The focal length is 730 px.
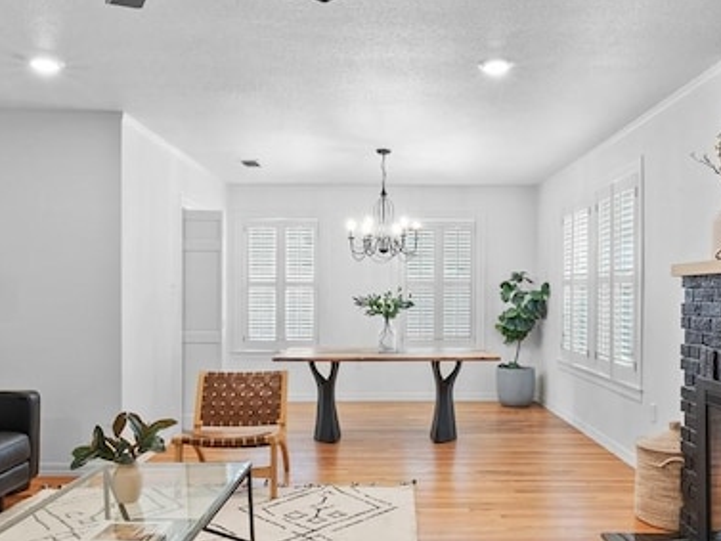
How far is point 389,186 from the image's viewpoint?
8.74 metres

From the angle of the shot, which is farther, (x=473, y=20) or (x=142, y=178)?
(x=142, y=178)

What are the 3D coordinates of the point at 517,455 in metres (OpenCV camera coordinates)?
(1.24, 1.47, 5.65)

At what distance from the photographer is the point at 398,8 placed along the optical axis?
329 centimetres

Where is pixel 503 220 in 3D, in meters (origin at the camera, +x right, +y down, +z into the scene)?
(1.73, -0.59, 8.70)

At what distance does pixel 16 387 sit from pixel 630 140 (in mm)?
4853

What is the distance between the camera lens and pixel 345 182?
849 centimetres

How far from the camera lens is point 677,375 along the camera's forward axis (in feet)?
14.7

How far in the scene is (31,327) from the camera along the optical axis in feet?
17.2

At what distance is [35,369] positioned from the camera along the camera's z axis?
5.23 meters

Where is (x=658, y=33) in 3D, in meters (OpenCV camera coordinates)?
(1.45, -1.15, 3.53)

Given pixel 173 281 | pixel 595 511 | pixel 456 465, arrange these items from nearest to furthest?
pixel 595 511 < pixel 456 465 < pixel 173 281

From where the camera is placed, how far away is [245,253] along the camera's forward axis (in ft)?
28.8

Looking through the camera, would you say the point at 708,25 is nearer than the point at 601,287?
Yes

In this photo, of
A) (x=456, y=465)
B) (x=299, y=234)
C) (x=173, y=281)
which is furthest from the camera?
(x=299, y=234)

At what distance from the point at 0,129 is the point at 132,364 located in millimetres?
1889

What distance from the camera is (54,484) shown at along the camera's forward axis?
16.3ft

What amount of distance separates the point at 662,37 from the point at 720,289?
4.17ft

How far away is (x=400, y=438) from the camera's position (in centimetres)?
636

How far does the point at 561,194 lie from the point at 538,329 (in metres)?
1.72

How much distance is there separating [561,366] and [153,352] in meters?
4.06

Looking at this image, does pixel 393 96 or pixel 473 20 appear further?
pixel 393 96

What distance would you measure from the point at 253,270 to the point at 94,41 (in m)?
5.07
